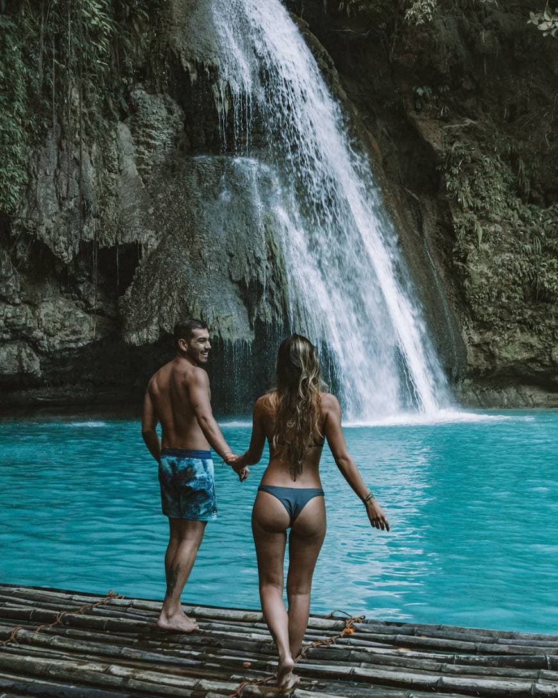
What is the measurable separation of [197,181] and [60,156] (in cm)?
277

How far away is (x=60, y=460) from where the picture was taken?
11008 mm

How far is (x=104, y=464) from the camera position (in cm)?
1071

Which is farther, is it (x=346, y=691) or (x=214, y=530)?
(x=214, y=530)

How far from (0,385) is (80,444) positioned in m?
4.94

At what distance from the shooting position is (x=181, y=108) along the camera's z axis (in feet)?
55.9

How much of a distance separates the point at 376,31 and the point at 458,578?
1720 centimetres

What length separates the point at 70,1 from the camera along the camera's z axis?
49.6 feet

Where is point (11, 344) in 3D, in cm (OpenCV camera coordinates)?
(-535, -8, 1572)

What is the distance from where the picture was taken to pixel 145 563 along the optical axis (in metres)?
6.26

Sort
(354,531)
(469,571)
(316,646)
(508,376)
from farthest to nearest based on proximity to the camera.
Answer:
(508,376) > (354,531) > (469,571) > (316,646)

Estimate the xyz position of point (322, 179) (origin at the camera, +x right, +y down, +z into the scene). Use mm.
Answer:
(965, -3765, 17531)

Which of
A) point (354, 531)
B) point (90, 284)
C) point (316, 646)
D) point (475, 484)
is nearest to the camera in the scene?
point (316, 646)

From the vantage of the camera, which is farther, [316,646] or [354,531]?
[354,531]

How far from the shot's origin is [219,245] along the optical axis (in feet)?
52.0

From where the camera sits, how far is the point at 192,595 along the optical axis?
18.2 ft

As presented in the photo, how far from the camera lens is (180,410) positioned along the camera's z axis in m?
4.58

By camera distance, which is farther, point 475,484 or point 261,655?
point 475,484

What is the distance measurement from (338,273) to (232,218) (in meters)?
2.62

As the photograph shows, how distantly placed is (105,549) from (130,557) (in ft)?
1.15

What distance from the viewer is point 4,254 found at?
50.7 feet

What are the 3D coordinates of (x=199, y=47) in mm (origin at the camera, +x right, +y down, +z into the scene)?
(-1678, -6394, 16672)

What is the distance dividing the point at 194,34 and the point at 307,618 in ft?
51.0
